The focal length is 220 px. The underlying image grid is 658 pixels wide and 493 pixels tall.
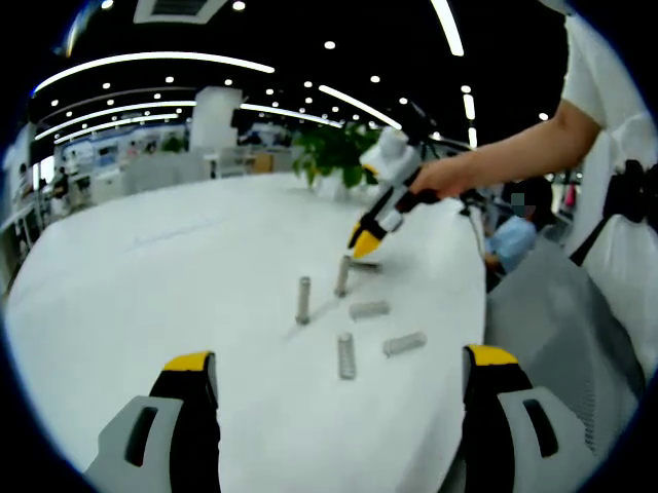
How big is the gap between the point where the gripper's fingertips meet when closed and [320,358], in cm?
9.5

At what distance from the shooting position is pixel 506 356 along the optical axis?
2.75 inches

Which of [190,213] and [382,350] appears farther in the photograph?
[190,213]

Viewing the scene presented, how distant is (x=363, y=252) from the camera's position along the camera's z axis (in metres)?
0.338

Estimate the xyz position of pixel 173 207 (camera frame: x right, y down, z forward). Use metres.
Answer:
(-0.489, -0.131, 0.515)

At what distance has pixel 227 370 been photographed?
161 mm

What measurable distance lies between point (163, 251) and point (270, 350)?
0.967ft

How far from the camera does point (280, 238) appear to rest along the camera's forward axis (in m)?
0.427

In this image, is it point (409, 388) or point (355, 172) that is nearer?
point (409, 388)

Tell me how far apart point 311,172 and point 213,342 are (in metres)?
0.703

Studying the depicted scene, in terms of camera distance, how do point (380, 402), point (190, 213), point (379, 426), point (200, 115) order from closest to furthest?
point (379, 426)
point (380, 402)
point (190, 213)
point (200, 115)

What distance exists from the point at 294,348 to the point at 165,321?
157mm

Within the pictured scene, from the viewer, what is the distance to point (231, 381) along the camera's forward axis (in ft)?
0.499

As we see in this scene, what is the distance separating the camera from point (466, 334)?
0.244m

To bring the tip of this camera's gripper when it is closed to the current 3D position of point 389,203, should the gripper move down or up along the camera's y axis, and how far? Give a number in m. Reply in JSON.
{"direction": "up", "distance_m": 0.129}

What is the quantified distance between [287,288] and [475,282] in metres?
0.362

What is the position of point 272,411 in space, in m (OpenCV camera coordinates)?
(-0.051, 0.129, 0.136)

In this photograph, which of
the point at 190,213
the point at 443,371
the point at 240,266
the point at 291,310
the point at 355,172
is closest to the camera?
the point at 443,371

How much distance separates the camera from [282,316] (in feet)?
0.788

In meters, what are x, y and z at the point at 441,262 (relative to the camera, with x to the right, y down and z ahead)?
(0.232, 0.024, 0.443)

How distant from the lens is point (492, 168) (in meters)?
0.247

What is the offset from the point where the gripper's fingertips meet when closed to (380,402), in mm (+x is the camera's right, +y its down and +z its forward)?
(36, 75, 42)

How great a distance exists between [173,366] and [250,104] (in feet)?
20.296

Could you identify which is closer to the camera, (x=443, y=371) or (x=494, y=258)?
(x=443, y=371)

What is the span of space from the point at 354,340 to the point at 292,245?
23.5 cm

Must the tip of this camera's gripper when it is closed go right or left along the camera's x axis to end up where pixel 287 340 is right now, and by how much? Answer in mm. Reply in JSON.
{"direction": "left", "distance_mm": 54}

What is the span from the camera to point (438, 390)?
16.7 centimetres
